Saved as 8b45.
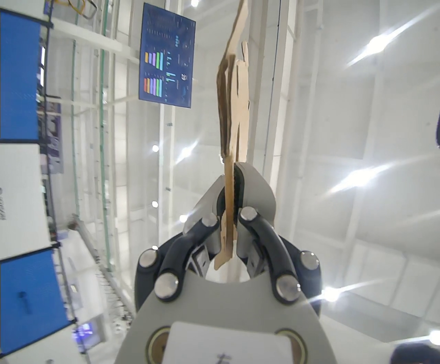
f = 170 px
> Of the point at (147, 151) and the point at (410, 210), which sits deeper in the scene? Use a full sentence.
Looking at the point at (147, 151) and the point at (410, 210), the one further back is the point at (147, 151).
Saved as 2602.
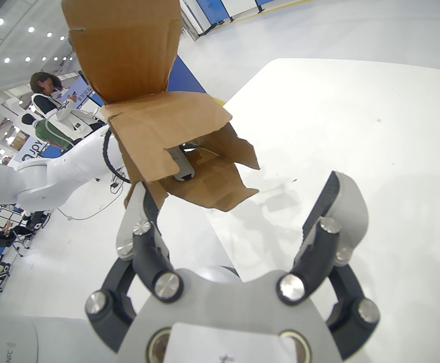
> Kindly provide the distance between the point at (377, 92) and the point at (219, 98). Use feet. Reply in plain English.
Straight-line distance, the point at (377, 92) to the point at (219, 98): 7.5 ft.
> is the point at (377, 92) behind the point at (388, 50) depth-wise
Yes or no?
no
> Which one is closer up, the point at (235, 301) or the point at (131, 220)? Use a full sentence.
From the camera's viewpoint, the closer of the point at (235, 301) and the point at (131, 220) is the point at (235, 301).
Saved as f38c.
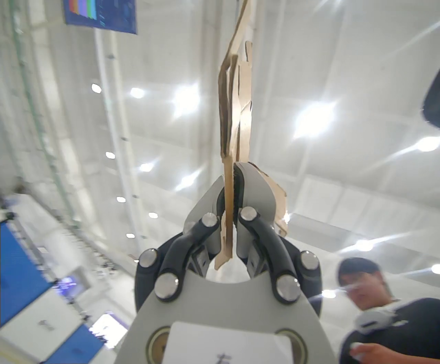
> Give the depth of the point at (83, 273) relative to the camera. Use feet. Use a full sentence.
From the viewpoint of this photo, the point at (83, 273) is 20.7 ft away.
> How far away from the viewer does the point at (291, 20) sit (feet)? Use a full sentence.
The point at (291, 20) appears at a camera distance of 11.7 ft.
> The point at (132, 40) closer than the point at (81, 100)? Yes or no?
yes
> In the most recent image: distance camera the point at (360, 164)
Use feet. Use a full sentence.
In camera coordinates, the point at (360, 164) has a depth of 13.3 ft.
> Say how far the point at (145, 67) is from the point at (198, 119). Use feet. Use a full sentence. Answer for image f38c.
Taking depth into account, the point at (145, 67) and the point at (198, 119) are 6.8 ft apart.
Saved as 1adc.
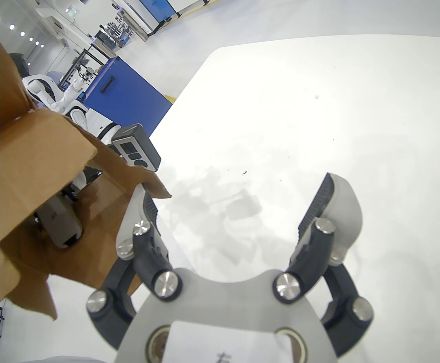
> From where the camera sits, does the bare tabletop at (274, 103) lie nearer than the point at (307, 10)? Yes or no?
yes
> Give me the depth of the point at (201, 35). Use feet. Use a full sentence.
The photo places the point at (201, 35) at a depth of 9.2 ft.
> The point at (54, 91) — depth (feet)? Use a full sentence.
The point at (54, 91) sits 5.5 ft from the camera.
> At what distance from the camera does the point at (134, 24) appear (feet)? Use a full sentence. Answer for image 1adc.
Along the camera's viewing axis, the point at (134, 24) is 16.1 ft out.
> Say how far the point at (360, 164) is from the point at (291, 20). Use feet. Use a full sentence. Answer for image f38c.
A straight line from the point at (360, 164) to the point at (291, 20) would be 12.4 ft long.
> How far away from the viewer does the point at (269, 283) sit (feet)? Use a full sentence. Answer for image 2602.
The distance from the camera to the point at (269, 283) is 0.2 ft.
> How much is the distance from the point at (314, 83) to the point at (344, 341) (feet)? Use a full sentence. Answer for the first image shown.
Measured in 3D, the distance from the point at (314, 83) to the point at (344, 341) is 21.8 ft.
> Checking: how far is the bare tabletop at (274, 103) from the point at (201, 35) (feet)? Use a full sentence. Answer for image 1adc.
The direct distance between the bare tabletop at (274, 103) and the point at (201, 35) works out to 11.2 ft.
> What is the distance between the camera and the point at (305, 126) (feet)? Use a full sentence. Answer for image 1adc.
The camera is separated from the point at (305, 126) by 1.0 ft.
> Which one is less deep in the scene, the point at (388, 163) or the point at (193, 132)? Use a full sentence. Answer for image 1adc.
Of the point at (388, 163) and the point at (193, 132), nearest the camera position is the point at (388, 163).
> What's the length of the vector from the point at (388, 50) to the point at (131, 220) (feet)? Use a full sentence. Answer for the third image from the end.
The point at (388, 50) and the point at (131, 220) sit about 7.0 ft from each other.
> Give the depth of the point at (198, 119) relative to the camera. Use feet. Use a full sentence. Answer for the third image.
Seen from the camera, the point at (198, 119) lies at a depth of 16.0 ft.
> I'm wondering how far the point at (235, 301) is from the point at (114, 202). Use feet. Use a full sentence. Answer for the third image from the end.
The distance from the point at (114, 202) to the point at (235, 301) is 9.3 ft.
